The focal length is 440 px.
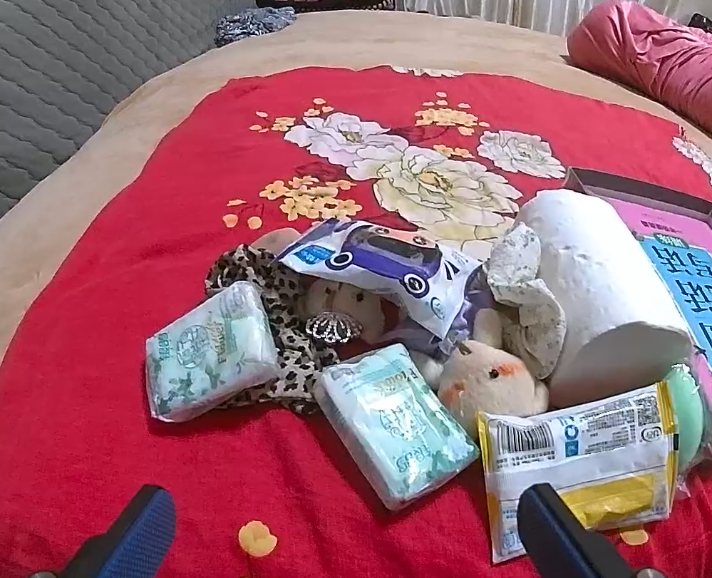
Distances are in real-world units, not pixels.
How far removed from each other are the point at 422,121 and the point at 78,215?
43.4 centimetres

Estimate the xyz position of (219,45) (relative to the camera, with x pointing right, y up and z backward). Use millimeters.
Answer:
(-422, 804, -1206)

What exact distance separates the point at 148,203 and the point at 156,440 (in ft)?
0.87

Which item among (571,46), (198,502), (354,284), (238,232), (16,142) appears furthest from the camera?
(571,46)

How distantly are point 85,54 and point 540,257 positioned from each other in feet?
2.78

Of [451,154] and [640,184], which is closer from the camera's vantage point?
[640,184]

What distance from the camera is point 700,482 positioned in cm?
18.2

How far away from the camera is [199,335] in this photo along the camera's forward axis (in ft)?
0.74

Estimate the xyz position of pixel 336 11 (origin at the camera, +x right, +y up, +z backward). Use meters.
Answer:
(-0.074, 1.151, -1.534)

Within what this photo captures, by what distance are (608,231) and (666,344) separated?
0.262 ft

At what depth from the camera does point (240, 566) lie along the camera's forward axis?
0.17 metres

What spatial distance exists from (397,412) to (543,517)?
116 mm

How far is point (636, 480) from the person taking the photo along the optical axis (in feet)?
0.57

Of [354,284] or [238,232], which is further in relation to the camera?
[238,232]

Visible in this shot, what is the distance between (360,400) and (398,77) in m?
0.63

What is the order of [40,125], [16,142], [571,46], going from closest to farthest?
[16,142] → [40,125] → [571,46]

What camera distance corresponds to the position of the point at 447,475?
18.4 centimetres

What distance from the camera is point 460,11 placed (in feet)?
7.75

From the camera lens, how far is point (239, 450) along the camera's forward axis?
208 millimetres

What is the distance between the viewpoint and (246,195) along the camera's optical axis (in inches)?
15.59

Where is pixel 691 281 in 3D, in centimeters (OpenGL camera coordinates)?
(30.9, 2.3, -31.8)

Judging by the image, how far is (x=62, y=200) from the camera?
1.463 ft

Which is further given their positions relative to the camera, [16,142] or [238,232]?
[16,142]
